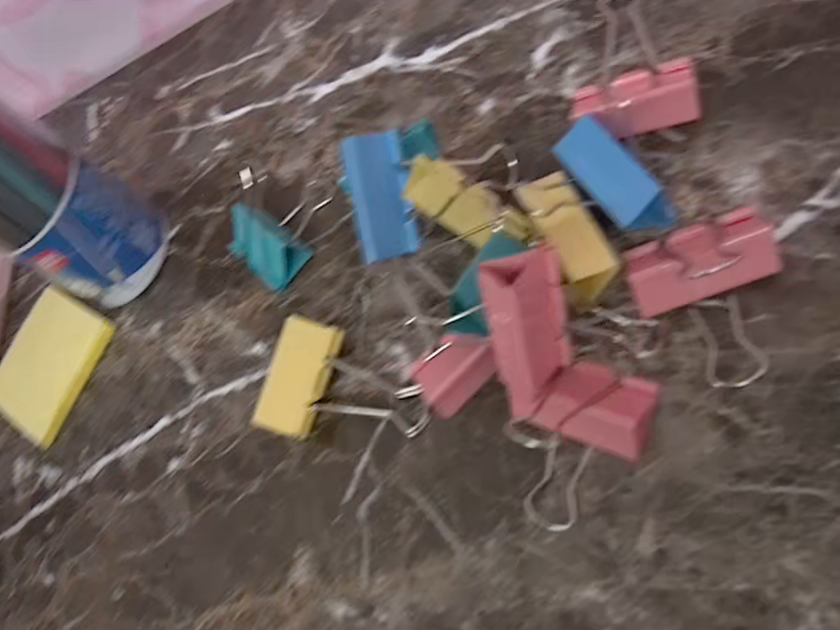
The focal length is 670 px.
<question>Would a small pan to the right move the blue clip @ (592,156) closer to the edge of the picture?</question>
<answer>no</answer>
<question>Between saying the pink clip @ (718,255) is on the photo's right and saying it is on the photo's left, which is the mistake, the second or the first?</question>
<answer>the second</answer>
